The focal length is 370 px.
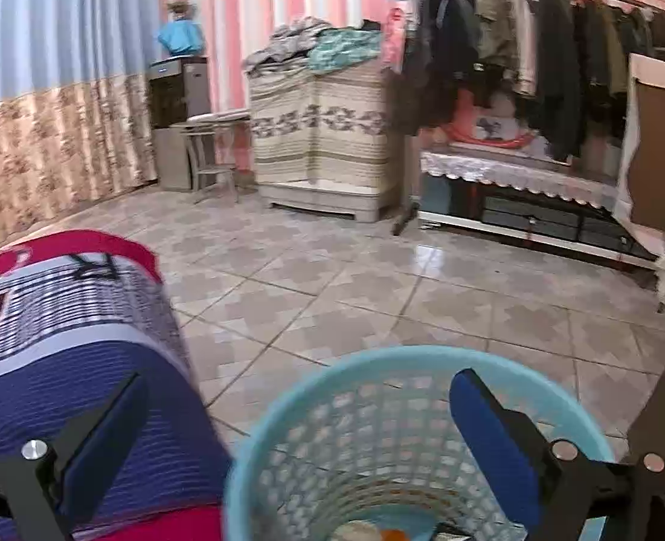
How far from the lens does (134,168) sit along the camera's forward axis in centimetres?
256.6

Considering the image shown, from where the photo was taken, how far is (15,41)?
53.74 inches

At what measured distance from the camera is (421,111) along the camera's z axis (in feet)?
4.950

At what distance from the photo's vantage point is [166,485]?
0.170 meters

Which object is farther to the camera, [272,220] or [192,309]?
[272,220]

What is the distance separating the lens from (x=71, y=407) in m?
0.203

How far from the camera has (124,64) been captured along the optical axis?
2.180 meters

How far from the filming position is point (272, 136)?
6.310 feet

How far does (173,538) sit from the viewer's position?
0.459ft

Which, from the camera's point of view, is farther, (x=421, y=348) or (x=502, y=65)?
(x=502, y=65)

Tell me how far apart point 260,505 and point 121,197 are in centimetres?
290.9

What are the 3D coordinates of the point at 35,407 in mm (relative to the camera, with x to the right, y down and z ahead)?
(-212, 102, 193)

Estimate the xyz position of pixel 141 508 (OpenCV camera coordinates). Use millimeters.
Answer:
(-99, 130, 151)

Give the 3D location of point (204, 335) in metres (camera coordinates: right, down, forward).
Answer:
(-0.389, 0.202, 1.084)

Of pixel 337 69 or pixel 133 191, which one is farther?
pixel 133 191

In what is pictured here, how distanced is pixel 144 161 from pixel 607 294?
10.355 ft

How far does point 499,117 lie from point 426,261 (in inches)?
38.22

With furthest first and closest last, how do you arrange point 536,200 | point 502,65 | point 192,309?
point 536,200 → point 502,65 → point 192,309

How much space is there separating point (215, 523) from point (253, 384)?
0.784m

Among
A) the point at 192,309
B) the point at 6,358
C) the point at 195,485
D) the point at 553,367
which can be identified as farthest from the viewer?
the point at 192,309

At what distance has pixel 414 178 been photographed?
6.626 ft

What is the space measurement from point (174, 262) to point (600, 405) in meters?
1.675

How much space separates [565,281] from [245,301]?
4.338ft
